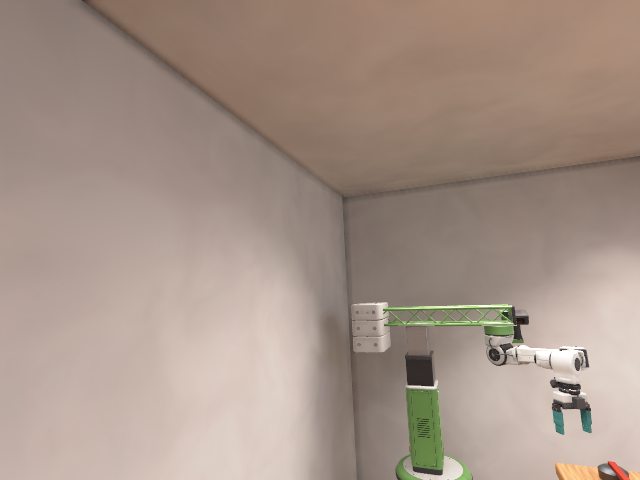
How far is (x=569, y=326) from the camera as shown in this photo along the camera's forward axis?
2.295m

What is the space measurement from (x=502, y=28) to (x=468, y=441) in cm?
249.7

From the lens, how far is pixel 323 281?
93.77 inches

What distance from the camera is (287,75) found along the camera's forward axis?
4.160 feet

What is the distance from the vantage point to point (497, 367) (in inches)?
95.11

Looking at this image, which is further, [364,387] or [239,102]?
[364,387]

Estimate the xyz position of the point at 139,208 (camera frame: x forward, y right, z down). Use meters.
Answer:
(1.024, -0.529, -0.092)

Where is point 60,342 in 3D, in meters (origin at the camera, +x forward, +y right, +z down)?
(0.790, -0.586, 0.232)

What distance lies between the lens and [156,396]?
40.15 inches

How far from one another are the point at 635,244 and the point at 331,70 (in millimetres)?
2279

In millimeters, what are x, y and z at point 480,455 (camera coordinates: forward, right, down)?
(2390, 1097, 1473)

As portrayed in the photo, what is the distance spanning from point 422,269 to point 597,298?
1.101 meters

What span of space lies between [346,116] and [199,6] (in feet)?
2.566

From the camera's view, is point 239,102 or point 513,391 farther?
point 513,391

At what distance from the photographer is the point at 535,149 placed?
2.079m

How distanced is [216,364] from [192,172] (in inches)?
27.63

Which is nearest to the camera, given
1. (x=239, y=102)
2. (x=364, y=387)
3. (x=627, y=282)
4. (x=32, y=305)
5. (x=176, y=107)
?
(x=32, y=305)

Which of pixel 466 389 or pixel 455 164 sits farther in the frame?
pixel 466 389

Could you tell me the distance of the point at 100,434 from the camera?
856 millimetres

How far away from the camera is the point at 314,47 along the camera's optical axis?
1128mm

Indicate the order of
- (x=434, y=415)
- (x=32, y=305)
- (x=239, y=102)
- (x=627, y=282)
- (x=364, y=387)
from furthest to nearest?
(x=364, y=387) → (x=627, y=282) → (x=434, y=415) → (x=239, y=102) → (x=32, y=305)

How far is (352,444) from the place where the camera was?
2.641 metres

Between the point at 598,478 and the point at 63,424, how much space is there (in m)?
1.755
